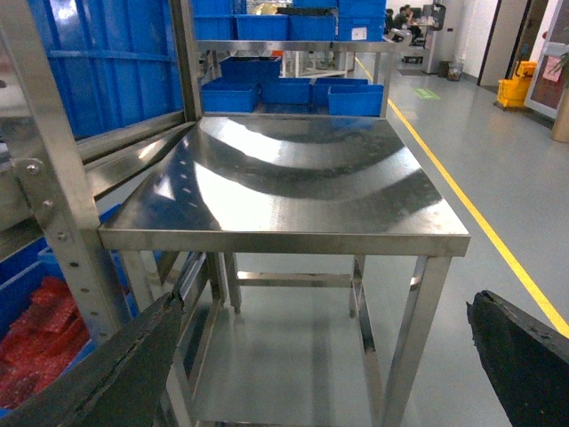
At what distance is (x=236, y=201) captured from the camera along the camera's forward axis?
59.3cm

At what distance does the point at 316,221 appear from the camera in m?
0.535

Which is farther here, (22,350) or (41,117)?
(22,350)

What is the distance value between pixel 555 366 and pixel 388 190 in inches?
22.57

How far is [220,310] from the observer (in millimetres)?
1447

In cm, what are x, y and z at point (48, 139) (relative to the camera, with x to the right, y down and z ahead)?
(-27.9, -9.5, 41.3)

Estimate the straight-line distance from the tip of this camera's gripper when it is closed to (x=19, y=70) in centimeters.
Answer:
43.1

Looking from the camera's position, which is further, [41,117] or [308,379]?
[308,379]

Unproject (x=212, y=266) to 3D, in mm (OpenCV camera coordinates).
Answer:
(-278, 164, 1298)

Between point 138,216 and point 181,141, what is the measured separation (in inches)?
13.86

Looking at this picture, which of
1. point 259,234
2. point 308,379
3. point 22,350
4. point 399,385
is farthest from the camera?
point 308,379

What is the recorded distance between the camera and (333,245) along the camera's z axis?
511mm

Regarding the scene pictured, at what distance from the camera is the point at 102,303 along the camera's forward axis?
544mm

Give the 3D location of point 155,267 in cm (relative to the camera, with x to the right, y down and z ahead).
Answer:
(-22.3, 7.7, 59.3)

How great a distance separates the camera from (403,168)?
2.346 feet

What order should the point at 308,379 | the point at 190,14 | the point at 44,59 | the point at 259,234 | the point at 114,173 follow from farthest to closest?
the point at 308,379 > the point at 190,14 > the point at 114,173 > the point at 259,234 > the point at 44,59

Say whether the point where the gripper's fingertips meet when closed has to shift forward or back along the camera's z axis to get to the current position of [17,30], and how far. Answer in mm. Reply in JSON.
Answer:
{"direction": "forward", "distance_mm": 260}

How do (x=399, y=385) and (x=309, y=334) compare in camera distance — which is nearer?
(x=399, y=385)

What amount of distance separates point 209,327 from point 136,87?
0.835m

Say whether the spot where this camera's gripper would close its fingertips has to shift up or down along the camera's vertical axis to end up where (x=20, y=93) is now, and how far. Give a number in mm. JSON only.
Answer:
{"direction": "up", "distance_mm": 157}

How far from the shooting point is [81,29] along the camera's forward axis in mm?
685

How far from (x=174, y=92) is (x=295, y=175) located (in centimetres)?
55.2

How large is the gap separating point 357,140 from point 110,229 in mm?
596

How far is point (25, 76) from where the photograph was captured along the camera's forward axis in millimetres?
375

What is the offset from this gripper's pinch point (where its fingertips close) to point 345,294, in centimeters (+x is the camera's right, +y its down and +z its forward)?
(22.8, 29.2, 142.3)

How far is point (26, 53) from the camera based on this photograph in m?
0.372

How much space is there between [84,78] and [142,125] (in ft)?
0.457
